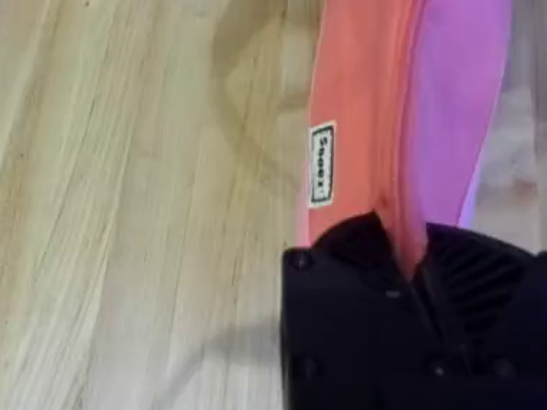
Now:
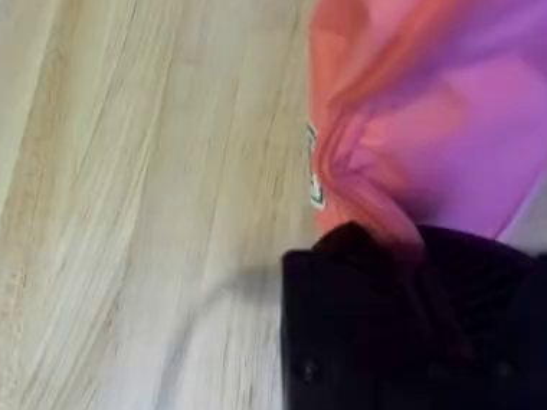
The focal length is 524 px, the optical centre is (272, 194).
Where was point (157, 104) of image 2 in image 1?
[117, 195]
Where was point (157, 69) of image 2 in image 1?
[116, 162]
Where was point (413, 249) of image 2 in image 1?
on the gripper
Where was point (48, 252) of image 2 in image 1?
[8, 351]
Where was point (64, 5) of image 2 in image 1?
[24, 103]
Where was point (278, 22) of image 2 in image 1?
[230, 113]
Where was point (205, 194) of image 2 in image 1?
[166, 283]
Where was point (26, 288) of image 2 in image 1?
out of view
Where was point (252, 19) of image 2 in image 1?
[205, 111]
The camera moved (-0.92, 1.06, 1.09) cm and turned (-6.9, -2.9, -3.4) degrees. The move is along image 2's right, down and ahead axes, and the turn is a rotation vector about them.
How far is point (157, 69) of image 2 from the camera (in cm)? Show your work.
In image 1: (116, 162)
Lens distortion: small
Corrected for the turn = (116, 162) rotated by (6.9, 2.9, 3.4) degrees = (146, 90)
Parallax in y = 90 - 69 = 21 px
Pixels from centre = 90 - 194 = -104 px
Depth = (focal length * move down - pixels from centre * move ahead) / parallax = (524 * 1.06 - (-104) * 1.09) / 21 = (555.44 - (-113.36)) / 21 = 668.8 / 21 = 31.8 cm
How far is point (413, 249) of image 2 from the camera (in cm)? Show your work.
In image 1: it moves with the camera, so can't triangulate
Depth ~ 14.9 cm
